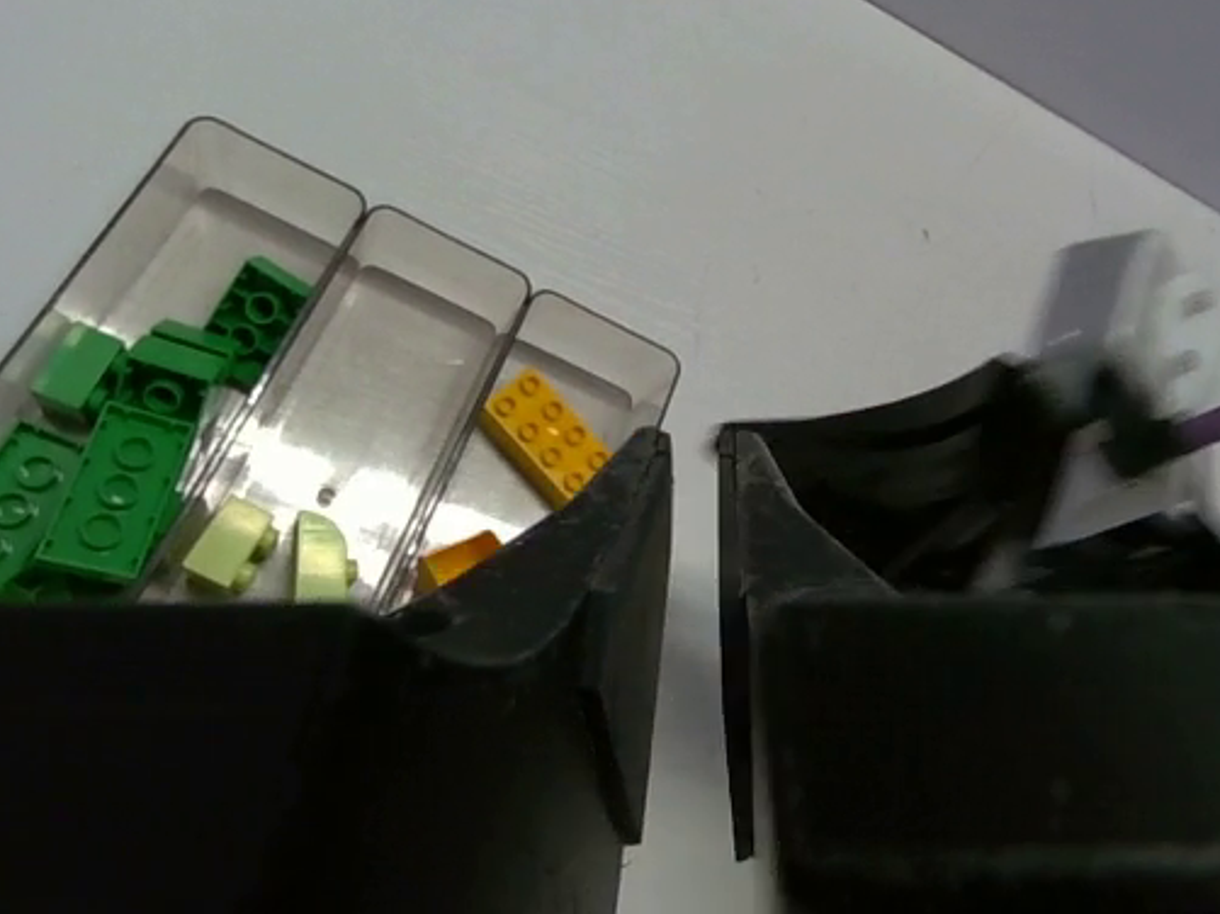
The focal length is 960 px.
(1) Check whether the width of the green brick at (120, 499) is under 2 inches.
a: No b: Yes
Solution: b: Yes
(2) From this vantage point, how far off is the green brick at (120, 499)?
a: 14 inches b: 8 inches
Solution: a: 14 inches
